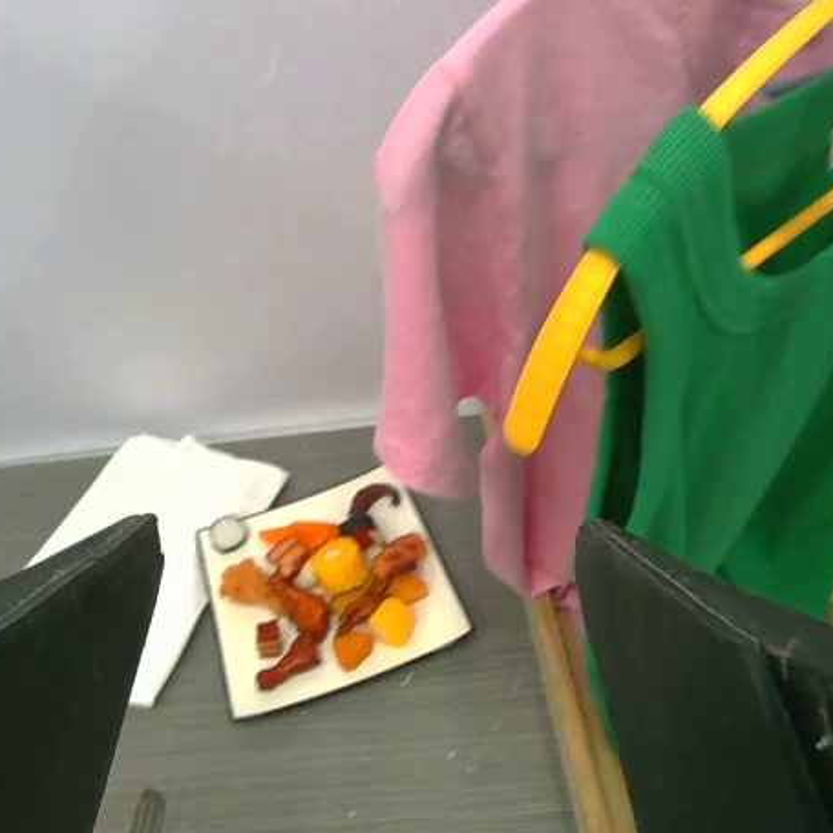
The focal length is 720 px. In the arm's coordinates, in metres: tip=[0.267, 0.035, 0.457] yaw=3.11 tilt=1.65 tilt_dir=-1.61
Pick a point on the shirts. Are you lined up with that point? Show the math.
Shirts: pixel (751, 366)
Going straight down, the gripper lands: below the image
Gap right in the image ≈ 0.145 m
Gap up in the image ≈ 0.140 m
Image right, in the arm's axes = (cos(yaw), sin(yaw)) = (cos(3.11), sin(3.11)) = (-1.000, 0.032)
Image up, in the arm's axes = (-sin(yaw), cos(yaw)) = (-0.032, -1.000)
Move = gap right * image right + gap up * image up = 0.145 * (-1.000, 0.032) + 0.140 * (-0.032, -1.000) = (-0.149, -0.135) m
New position = tip + move = (0.267, 0.035) + (-0.149, -0.135) = (0.118, -0.100) m
Distance to move = sqrt((-0.149)^2 + (-0.135)^2) = 0.201 m
Lined up (within 0.02 m)? 0.201 >= 0.02, so no
